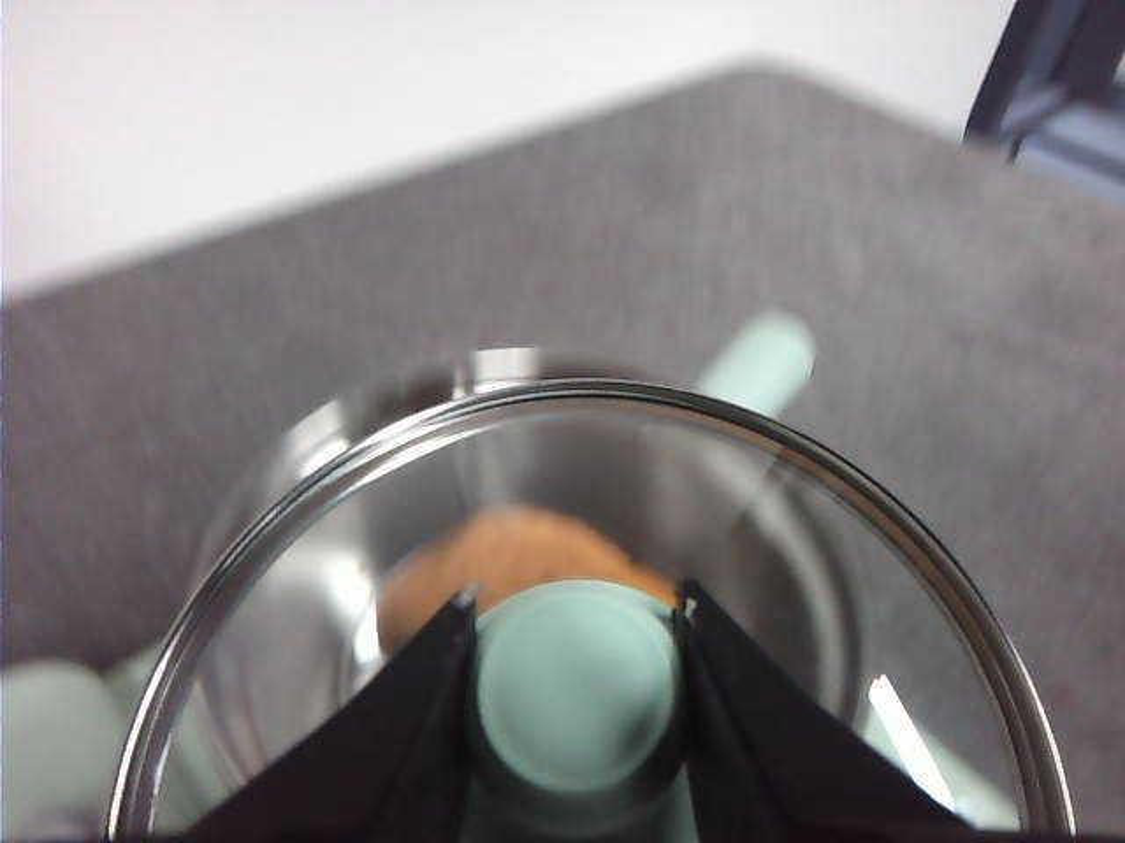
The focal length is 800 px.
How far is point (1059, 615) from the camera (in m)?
0.366
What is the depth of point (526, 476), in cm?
17.5
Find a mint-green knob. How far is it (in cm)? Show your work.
Position in the image: (575, 694)
Endpoints: (475, 708), (677, 705)
Span in pixels = sqrt((677 - 475)^2 + (708 - 705)^2) = 202 px
Actual span: about 2.4 cm
Depth = focal length * actual span / span in pixels = 800 * 2.4 / 202 = 9.5 cm
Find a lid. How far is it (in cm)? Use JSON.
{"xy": [645, 487], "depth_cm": 17.5}
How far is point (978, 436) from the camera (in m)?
0.445
